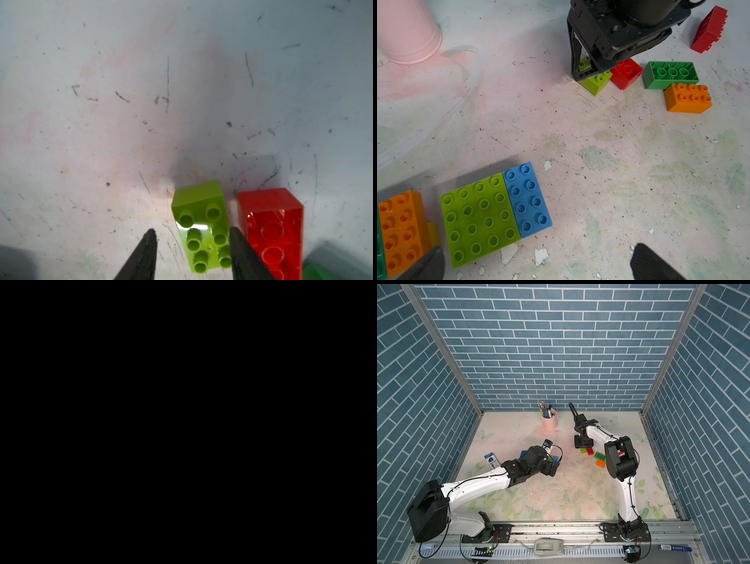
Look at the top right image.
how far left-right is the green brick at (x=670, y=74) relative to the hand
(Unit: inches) right: 7.3 in
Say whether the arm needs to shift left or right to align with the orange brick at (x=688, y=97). right
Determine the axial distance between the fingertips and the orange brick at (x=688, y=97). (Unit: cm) 19.2 cm
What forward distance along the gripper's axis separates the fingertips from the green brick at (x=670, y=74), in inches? 8.4 in
